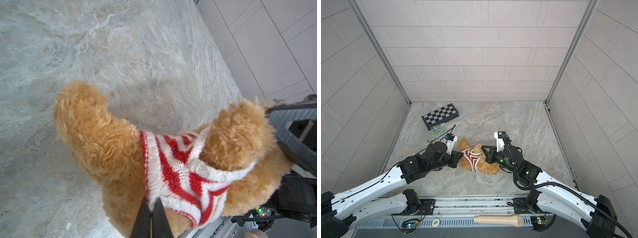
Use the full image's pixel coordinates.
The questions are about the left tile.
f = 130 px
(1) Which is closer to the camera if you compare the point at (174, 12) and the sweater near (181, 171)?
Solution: The sweater near (181, 171), by the look of it.
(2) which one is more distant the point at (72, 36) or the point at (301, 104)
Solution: The more distant is the point at (72, 36).
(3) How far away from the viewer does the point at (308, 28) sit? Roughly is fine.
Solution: It's 49 centimetres away.
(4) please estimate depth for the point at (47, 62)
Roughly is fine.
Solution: Somewhere near 26 centimetres.
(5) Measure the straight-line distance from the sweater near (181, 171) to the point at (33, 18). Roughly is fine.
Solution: Straight line: 40 centimetres.
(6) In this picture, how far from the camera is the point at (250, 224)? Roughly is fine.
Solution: That's 37 centimetres.
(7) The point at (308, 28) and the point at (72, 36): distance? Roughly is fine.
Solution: Around 72 centimetres, point to point.
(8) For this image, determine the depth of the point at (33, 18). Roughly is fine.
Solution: Its depth is about 27 centimetres.
